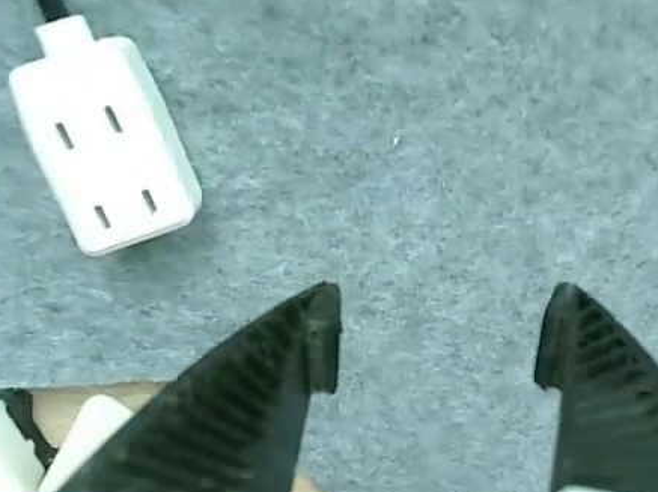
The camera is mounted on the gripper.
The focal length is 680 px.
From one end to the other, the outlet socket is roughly 5.7 cm.
